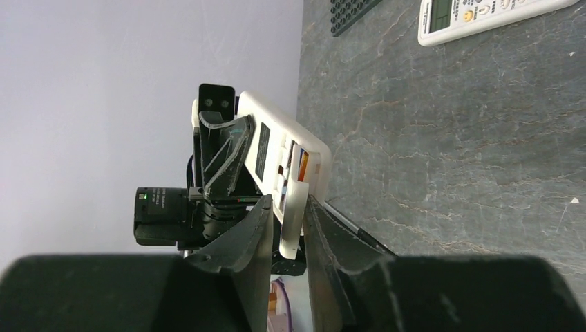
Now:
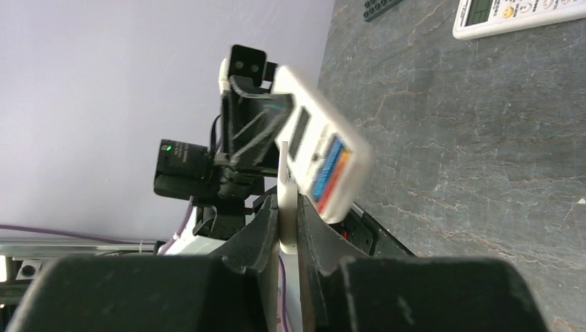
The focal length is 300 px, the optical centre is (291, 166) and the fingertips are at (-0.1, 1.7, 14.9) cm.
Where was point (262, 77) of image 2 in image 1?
[233, 112]
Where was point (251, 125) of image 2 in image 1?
[219, 154]
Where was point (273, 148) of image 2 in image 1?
[245, 173]
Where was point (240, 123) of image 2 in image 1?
[211, 155]
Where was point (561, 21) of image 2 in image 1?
[522, 19]
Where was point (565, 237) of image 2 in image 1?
[565, 240]
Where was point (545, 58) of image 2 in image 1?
[512, 57]
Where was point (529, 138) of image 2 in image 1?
[511, 139]
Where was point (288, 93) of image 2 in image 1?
[247, 115]
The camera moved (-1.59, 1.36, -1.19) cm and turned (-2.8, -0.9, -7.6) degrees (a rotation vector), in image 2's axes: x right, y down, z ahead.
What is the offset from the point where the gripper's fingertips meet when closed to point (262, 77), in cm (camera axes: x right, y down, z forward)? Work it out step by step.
Same point in image 1: (233, 112)
Lens distortion: small
With the camera's turn undone = (233, 112) rotated by (2.8, 0.9, 7.6) degrees = (246, 90)
Disparity in x = 246 - 262 = -16 px
Pixels from centre = 246 - 291 = -45 px
Depth = (focal length · move right - pixels from centre · move ahead) / disparity = (300 · (-1.59) - (-45) · (-1.19)) / (-16) = (-477 - 53.55) / (-16) = -530.55 / (-16) = 33.2 cm
Right of the camera = (x - centre x) · depth / focal length = (262 - 291) · 33.2 / 300 = -3.2 cm
Down from the camera = (y - centre y) · depth / focal length = (77 - 166) · 33.2 / 300 = -9.8 cm
From the fingertips = (right, down, depth) - fingertips = (-3.2, -9.8, 33.2) - (-0.1, 1.7, 14.9) = (-3.1, -11.5, 18.3) cm
Between the fingers? no
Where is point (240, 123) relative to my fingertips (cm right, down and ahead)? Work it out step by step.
Same point in image 1: (211, 155)
Lens distortion: small
With the camera's turn undone = (211, 155) rotated by (2.8, 0.9, 7.6) degrees = (219, 130)
Disparity in x = 219 - 240 = -21 px
Pixels from centre = 219 - 291 = -72 px
Depth = (focal length · move right - pixels from centre · move ahead) / disparity = (300 · (-1.59) - (-72) · (-1.19)) / (-21) = (-477 - 85.68) / (-21) = -562.68 / (-21) = 26.8 cm
Right of the camera = (x - centre x) · depth / focal length = (240 - 291) · 26.8 / 300 = -4.6 cm
Down from the camera = (y - centre y) · depth / focal length = (123 - 166) · 26.8 / 300 = -3.8 cm
From the fingertips = (right, down, depth) - fingertips = (-4.6, -3.8, 26.8) - (-0.1, 1.7, 14.9) = (-4.5, -5.5, 11.9) cm
Between the fingers? no
